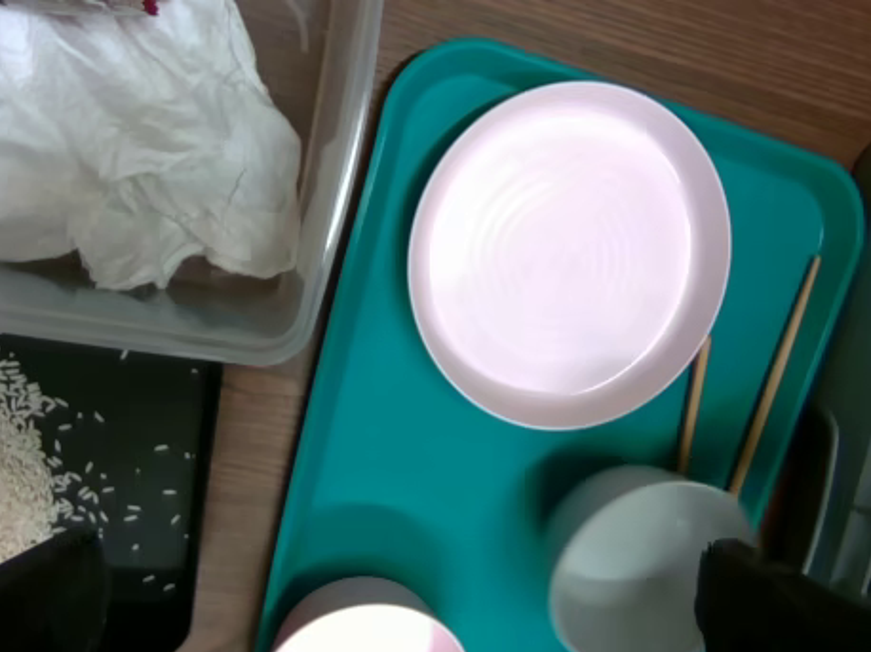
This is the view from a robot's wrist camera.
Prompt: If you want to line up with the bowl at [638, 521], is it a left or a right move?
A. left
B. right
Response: B

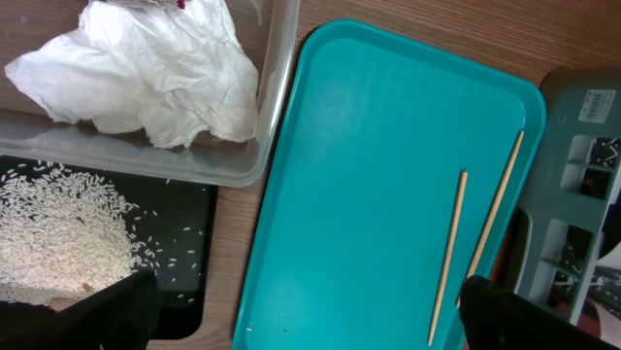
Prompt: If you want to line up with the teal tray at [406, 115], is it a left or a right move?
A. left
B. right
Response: B

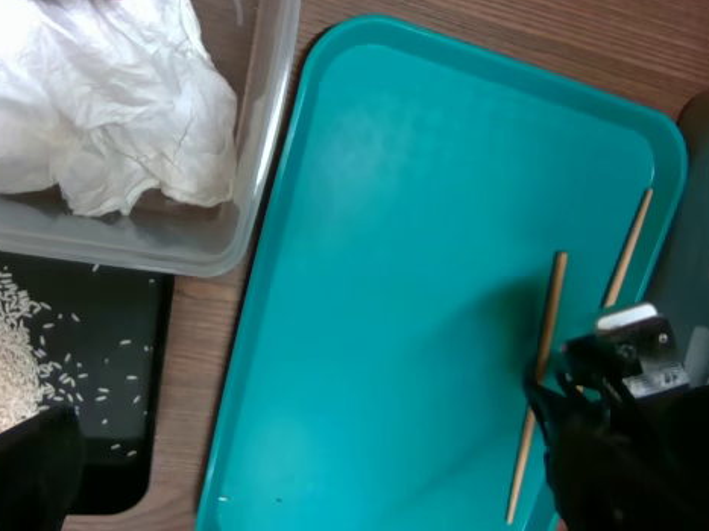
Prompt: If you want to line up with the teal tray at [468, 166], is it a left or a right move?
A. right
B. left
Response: A

